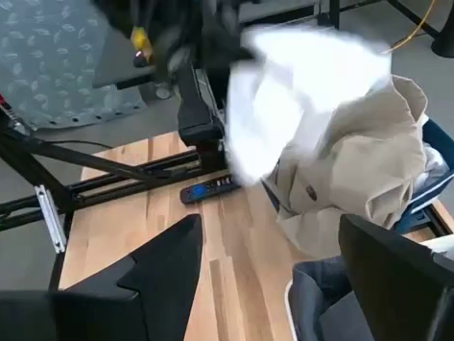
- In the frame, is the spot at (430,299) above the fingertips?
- No
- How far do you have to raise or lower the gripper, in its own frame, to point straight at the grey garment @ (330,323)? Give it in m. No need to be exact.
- Down: 0.17 m
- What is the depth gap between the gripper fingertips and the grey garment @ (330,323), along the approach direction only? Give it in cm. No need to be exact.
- Approx. 12 cm
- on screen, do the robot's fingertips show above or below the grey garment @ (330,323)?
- Above
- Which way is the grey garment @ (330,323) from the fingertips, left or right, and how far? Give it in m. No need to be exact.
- Right: 0.07 m
